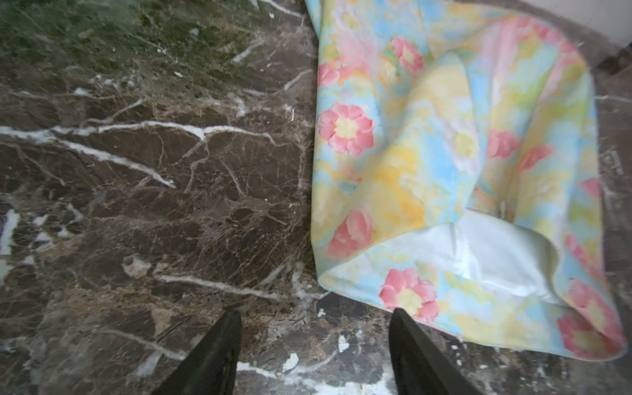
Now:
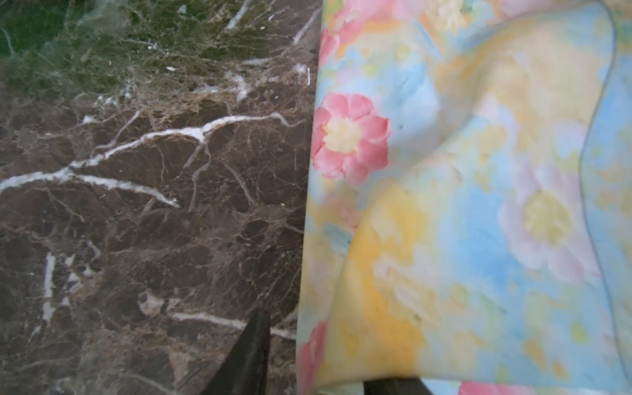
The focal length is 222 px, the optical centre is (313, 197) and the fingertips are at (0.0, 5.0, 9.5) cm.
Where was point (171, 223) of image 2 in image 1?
[165, 200]
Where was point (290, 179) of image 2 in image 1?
[273, 182]
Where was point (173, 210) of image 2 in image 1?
[169, 189]
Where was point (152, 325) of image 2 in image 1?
[136, 285]
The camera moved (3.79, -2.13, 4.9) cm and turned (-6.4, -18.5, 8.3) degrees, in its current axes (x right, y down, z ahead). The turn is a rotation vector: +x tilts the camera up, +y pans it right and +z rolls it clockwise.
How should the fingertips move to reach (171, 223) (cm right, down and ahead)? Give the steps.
In image 1: (165, 200)
Lens distortion: small
Without the rotation = (165, 200) rotated by (6.4, 18.5, -8.3) degrees = (253, 190)
Parallax in x = 253 - 171 = 82 px
Pixels from centre = 253 - 313 = -60 px
Depth = (focal length · move right - pixels from centre · move ahead) / parallax = (222 · 3.79 - (-60) · 4.9) / 82 = (841.38 - (-294)) / 82 = 1135.38 / 82 = 13.8 cm
Right of the camera = (x - centre x) · depth / focal length = (171 - 313) · 13.8 / 222 = -8.8 cm
Down from the camera = (y - centre y) · depth / focal length = (223 - 197) · 13.8 / 222 = 1.6 cm
From the fingertips = (right, down, depth) - fingertips = (-8.8, 1.6, 13.8) - (0.0, 5.0, 9.5) = (-8.8, -3.4, 4.3) cm
Between the fingers? no
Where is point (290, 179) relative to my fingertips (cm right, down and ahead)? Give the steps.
In image 1: (273, 182)
Lens distortion: small
Without the rotation = (273, 182) rotated by (6.4, 18.5, -8.3) degrees = (342, 158)
Parallax in x = 342 - 290 = 52 px
Pixels from centre = 342 - 313 = 29 px
Depth = (focal length · move right - pixels from centre · move ahead) / parallax = (222 · 3.79 - 29 · 4.9) / 52 = (841.38 - 142.1) / 52 = 699.28 / 52 = 13.4 cm
Right of the camera = (x - centre x) · depth / focal length = (290 - 313) · 13.4 / 222 = -1.4 cm
Down from the camera = (y - centre y) · depth / focal length = (179 - 197) · 13.4 / 222 = -1.1 cm
From the fingertips = (right, down, depth) - fingertips = (-1.4, -1.1, 13.4) - (0.0, 5.0, 9.5) = (-1.4, -6.1, 3.9) cm
Between the fingers? no
